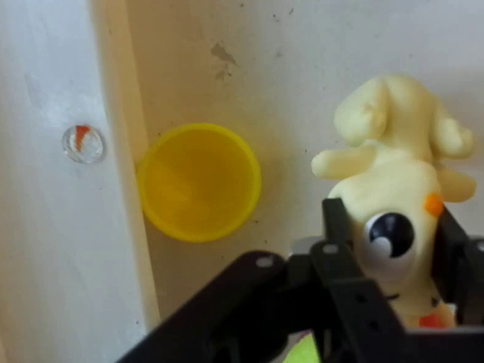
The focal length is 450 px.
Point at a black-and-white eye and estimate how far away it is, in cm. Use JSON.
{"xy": [386, 248], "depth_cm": 14.5}
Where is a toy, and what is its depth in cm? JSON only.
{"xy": [400, 131], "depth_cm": 16.3}
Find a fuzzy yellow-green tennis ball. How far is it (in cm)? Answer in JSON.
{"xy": [301, 361], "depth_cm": 20.0}
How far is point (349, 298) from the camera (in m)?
0.098
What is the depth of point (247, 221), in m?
0.262
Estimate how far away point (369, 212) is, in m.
0.149
